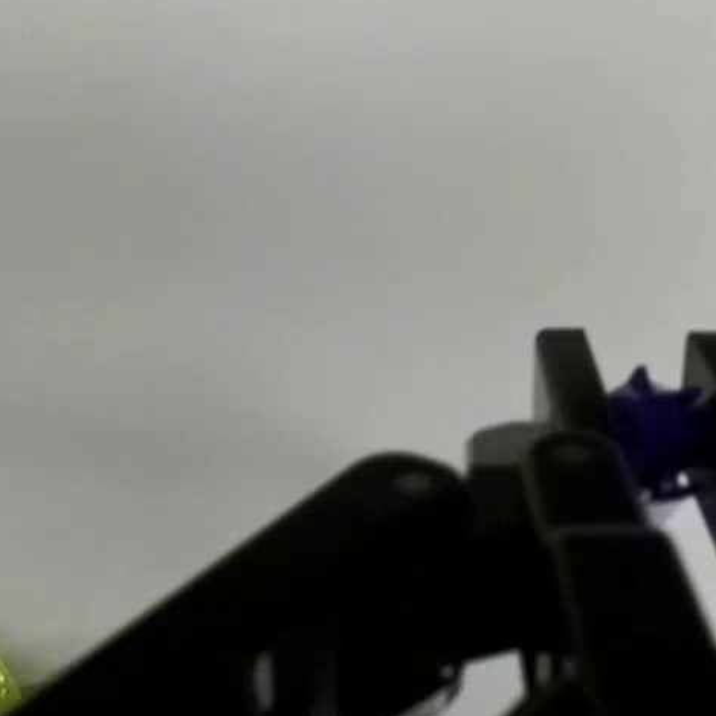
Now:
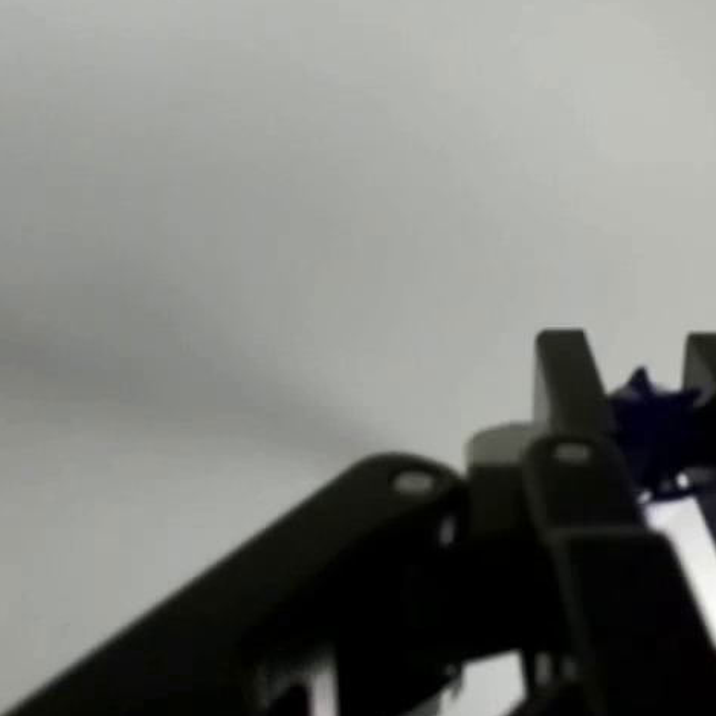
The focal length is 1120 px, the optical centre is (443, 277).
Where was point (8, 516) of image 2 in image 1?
[242, 411]
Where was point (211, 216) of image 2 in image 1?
[375, 175]
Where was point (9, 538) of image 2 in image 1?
[245, 428]
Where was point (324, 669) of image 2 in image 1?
on the gripper
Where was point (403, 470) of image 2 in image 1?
on the gripper
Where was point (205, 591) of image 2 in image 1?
on the gripper
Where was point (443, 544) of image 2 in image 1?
on the gripper
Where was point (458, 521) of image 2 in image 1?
on the gripper
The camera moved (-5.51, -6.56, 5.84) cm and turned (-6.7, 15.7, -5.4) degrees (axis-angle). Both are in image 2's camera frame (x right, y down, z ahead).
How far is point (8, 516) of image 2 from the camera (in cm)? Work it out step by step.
Same point in image 1: (242, 411)
Lens distortion: small
Without the rotation = (242, 411) rotated by (6.7, -15.7, 5.4) degrees = (-104, 249)
Shift in y = 249 - 516 = -267 px
Pixels from centre = 249 - 277 = -28 px
Depth = (focal length * move down - pixels from centre * move ahead) / shift = (1120 * (-6.56) - (-28) * 5.84) / (-267) = (-7347.2 - (-163.52)) / (-267) = -7183.68 / (-267) = 26.9 cm
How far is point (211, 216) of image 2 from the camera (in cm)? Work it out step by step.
Same point in image 1: (375, 175)
Lens distortion: small
Without the rotation = (375, 175) rotated by (6.7, -15.7, 5.4) degrees = (67, 9)
Shift in y = 9 - 216 = -207 px
Pixels from centre = 9 - 277 = -268 px
Depth = (focal length * move down - pixels from centre * move ahead) / shift = (1120 * (-6.56) - (-268) * 5.84) / (-207) = (-7347.2 - (-1565.12)) / (-207) = -5782.08 / (-207) = 27.9 cm
